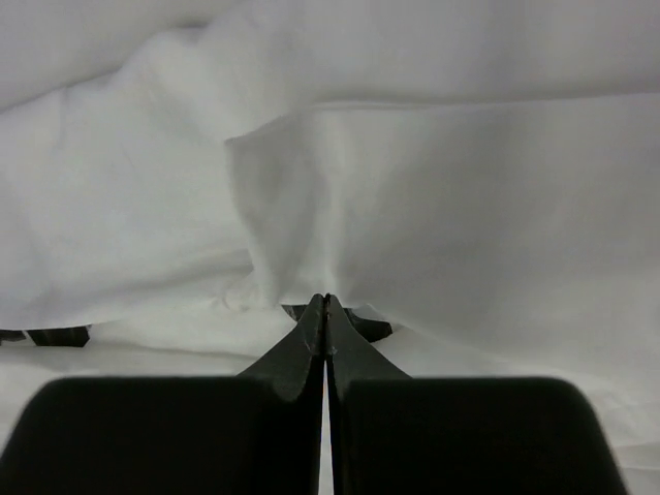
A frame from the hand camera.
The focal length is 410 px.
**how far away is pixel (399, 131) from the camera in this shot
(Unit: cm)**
13 cm

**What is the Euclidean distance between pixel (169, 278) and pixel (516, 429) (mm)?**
180 mm

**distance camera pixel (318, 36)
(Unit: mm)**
130 mm

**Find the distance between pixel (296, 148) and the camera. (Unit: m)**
0.14 m

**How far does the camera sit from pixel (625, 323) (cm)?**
13 cm

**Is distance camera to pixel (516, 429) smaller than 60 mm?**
yep

